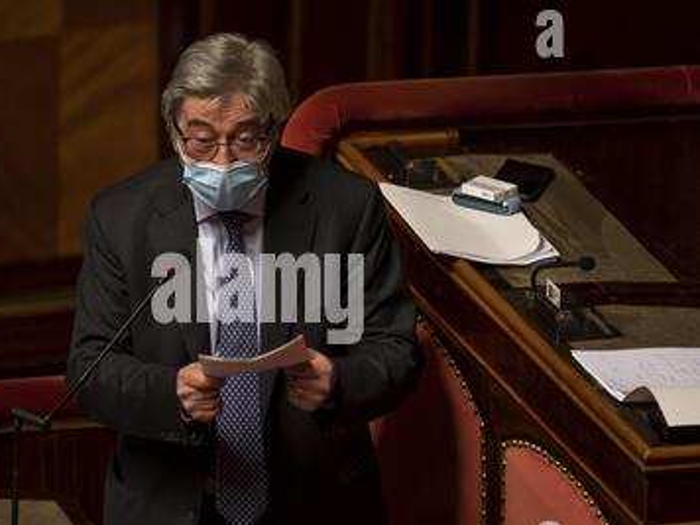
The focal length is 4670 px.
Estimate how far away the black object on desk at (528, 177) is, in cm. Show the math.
Edge pixels: (505, 160), (545, 191)
Physical size ≈ 9.4 cm
Size in pixels = sqrt((545 - 505)^2 + (191 - 160)^2) = 51 px
Distance from the camera = focal length * physical size / size in pixels = 4670 * 9.4 / 51 = 860.7 cm
